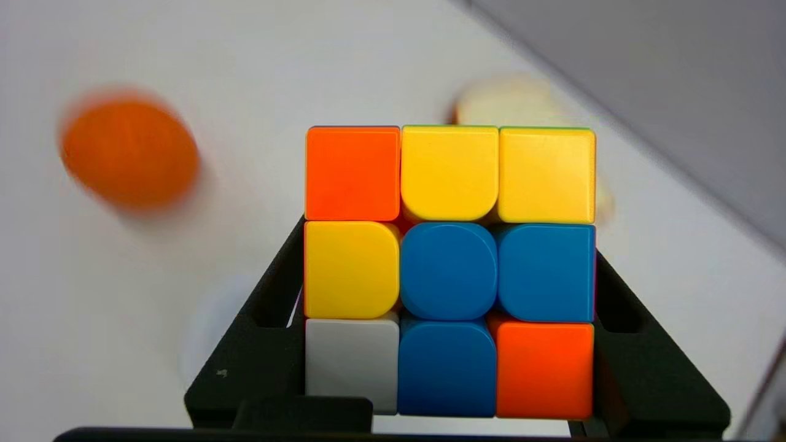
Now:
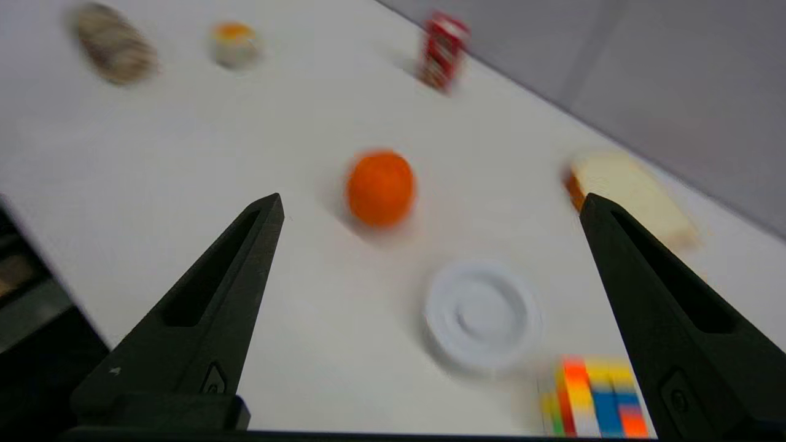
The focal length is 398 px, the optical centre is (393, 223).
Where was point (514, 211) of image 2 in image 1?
hidden
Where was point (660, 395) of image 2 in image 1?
on the gripper
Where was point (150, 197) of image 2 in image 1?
out of view
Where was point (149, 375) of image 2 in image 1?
on the gripper
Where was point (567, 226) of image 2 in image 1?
hidden
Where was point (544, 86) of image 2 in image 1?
out of view
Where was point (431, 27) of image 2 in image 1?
out of view
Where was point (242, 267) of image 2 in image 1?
on the gripper
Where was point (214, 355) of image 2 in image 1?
on the gripper
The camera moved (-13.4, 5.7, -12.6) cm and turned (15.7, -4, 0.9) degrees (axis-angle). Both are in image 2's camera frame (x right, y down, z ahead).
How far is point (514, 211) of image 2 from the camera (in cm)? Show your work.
Same point in image 1: hidden, so can't triangulate
Depth ≈ 47.0 cm
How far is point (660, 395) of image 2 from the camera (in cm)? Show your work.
Same point in image 1: it moves with the camera, so can't triangulate
Depth ≈ 8.5 cm
